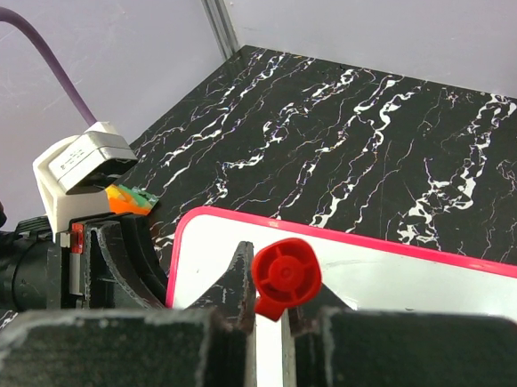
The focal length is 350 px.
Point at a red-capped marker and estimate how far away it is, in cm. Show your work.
Position in the image: (286, 276)
Edges: (256, 291), (317, 260)
Apparent size = sqrt((317 - 256)^2 + (291 - 260)^2) = 68 px
True size ≈ 1.7 cm
Depth = focal length * true size / apparent size = 350 * 1.7 / 68 = 8.8 cm
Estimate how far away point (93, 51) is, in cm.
55.4
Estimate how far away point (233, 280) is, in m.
0.106
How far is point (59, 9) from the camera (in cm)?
50.0
